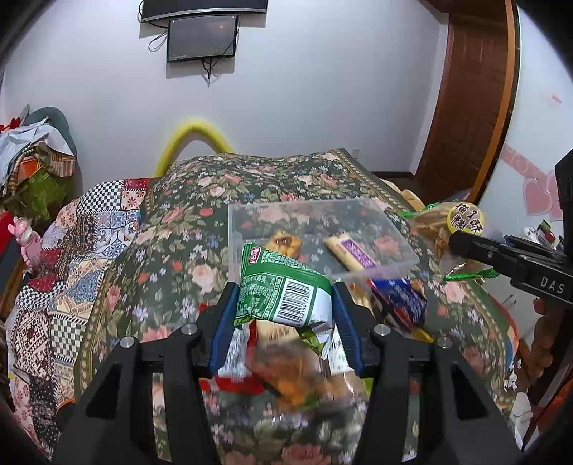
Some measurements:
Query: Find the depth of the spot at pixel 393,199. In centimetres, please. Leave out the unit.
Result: 51.7
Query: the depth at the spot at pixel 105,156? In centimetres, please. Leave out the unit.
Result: 101.4
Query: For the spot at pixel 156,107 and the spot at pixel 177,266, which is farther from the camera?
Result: spot at pixel 156,107
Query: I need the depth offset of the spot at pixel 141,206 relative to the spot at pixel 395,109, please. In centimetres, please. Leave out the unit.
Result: -95.6
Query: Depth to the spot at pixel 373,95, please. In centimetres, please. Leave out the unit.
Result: 142.1
